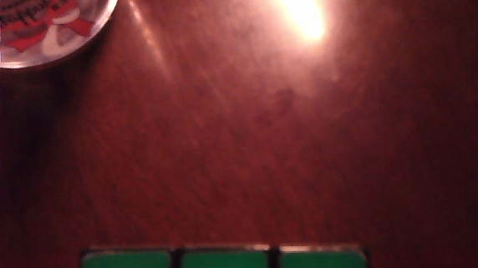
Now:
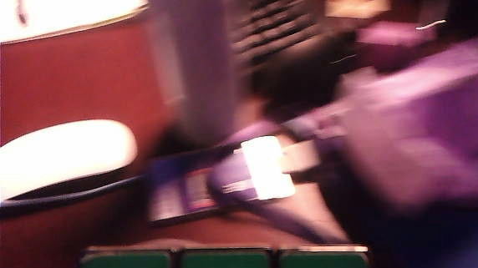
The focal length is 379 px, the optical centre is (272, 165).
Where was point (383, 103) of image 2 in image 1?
out of view
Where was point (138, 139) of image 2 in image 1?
out of view
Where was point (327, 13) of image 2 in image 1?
out of view
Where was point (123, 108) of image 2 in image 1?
out of view
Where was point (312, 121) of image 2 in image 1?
out of view
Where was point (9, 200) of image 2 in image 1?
out of view
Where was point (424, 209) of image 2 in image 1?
out of view
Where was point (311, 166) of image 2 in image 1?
out of view
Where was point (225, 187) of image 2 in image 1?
out of view
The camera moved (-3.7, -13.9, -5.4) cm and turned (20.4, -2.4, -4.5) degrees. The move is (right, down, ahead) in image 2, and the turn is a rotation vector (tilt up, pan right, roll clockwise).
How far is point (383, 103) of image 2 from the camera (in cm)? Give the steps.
Match in image 1: out of view, so can't triangulate
Estimated depth ≈ 25.3 cm
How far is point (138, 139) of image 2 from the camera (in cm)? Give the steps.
Match in image 1: out of view, so can't triangulate
Estimated depth ≈ 34.4 cm
